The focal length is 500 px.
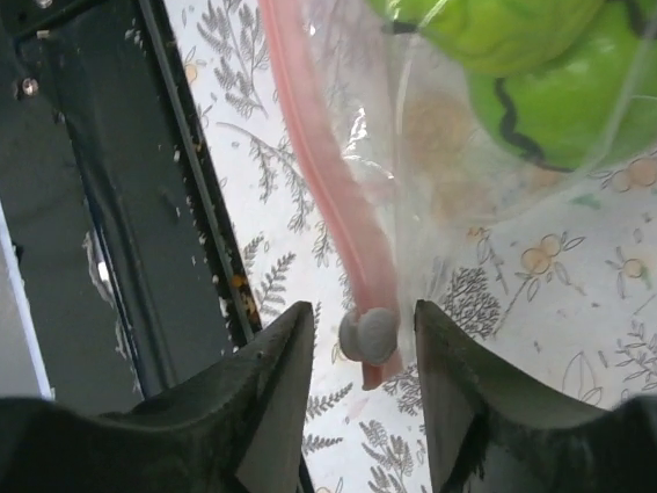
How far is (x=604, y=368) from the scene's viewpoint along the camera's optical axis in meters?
0.214

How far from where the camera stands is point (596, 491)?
3.8 cm

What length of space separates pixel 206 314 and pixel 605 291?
199 mm

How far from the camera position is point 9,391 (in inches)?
12.24

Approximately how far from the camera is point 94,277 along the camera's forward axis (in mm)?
292

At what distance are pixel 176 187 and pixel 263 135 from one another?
5.8cm

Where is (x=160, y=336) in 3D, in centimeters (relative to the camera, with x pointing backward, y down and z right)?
(-28.2, 5.0, -9.2)

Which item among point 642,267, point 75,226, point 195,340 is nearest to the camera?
point 642,267

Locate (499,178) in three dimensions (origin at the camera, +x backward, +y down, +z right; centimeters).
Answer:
(-23.1, -3.2, 8.1)

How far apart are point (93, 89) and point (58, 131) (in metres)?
0.032

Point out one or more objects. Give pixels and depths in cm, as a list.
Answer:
- black rail (102, 198): 29.6 cm

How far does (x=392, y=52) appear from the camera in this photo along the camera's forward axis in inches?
9.59

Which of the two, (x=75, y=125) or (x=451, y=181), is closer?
(x=451, y=181)

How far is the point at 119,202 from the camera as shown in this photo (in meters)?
0.294

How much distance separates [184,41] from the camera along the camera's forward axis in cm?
28.7

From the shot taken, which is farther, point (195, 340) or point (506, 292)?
point (195, 340)

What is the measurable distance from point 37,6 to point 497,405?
0.351 meters

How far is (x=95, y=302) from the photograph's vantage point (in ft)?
0.959
